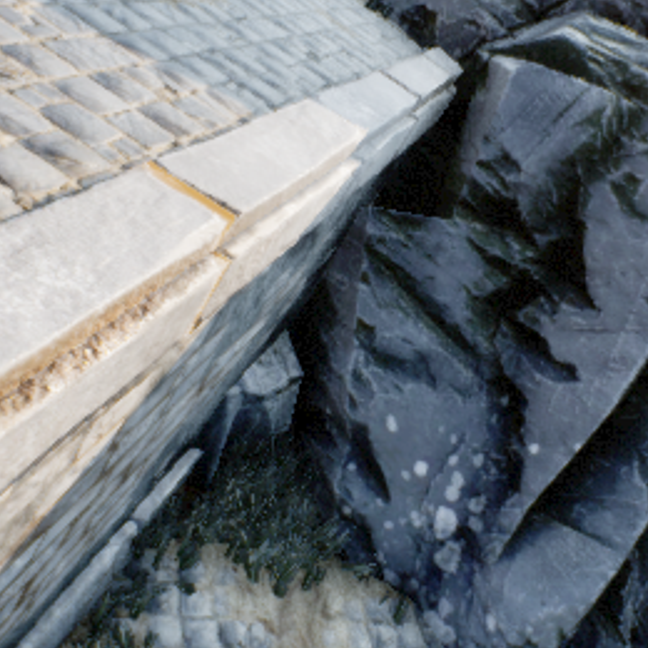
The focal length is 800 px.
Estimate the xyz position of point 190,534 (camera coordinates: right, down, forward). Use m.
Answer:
(-0.93, 1.52, 6.29)

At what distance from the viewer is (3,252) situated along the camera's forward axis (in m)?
2.17

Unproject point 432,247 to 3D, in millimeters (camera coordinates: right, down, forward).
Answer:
(935, -659, 6581)

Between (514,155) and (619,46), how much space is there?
5.03ft

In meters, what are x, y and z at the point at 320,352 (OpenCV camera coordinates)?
(0.01, 0.22, 7.32)

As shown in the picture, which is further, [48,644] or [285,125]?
[48,644]

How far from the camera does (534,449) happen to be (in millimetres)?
6572

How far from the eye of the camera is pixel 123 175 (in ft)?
9.02

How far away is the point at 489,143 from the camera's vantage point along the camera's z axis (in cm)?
633

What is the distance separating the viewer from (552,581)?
643 cm

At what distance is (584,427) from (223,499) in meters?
2.92

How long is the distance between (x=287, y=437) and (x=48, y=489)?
4.32 meters

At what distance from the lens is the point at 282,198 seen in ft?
11.3

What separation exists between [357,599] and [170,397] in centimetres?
321

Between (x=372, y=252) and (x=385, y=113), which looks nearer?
(x=385, y=113)

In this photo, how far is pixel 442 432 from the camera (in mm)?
6713

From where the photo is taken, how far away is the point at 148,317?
2479 mm

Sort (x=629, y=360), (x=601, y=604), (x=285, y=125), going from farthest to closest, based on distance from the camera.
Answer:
(x=601, y=604) > (x=629, y=360) > (x=285, y=125)

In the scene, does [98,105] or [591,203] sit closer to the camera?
[98,105]

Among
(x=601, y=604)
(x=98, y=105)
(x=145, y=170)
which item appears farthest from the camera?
(x=601, y=604)

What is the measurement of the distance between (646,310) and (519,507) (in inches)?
76.4

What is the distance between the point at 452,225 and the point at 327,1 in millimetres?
2445

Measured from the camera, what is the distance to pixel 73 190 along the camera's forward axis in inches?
110
